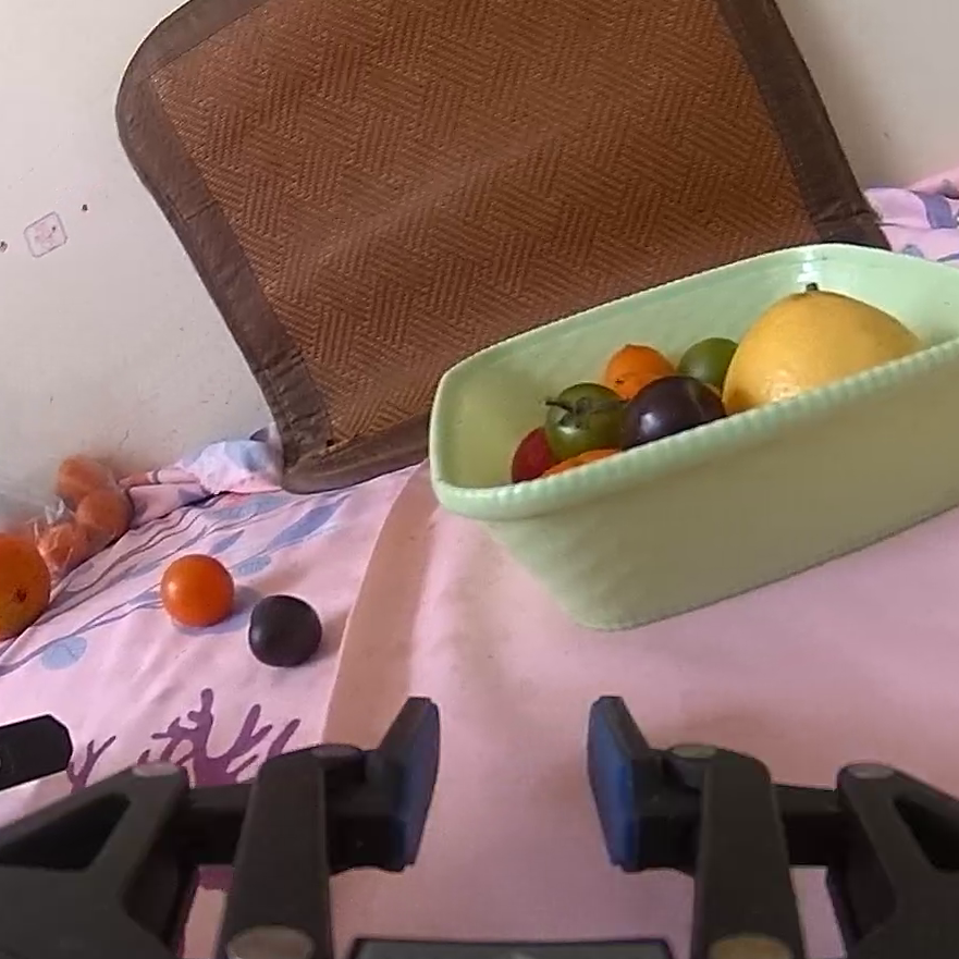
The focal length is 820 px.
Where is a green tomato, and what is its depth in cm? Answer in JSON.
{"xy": [585, 417], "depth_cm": 24.1}
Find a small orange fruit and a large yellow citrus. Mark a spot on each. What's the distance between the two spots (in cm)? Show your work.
Small orange fruit: at (198, 594), depth ≈ 30.8 cm
Large yellow citrus: at (809, 339), depth ≈ 20.0 cm
Difference across the image ≈ 21.7 cm
Depth difference = 30.8 − 20.0 = 10.8 cm
Total distance = √(difference across the image² + depth difference²) = √(21.7² + 10.8²) = 24.2 cm
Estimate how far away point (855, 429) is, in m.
0.178
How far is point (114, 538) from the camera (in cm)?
52.1
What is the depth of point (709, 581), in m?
0.204
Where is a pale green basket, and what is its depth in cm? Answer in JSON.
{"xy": [700, 516], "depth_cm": 18.8}
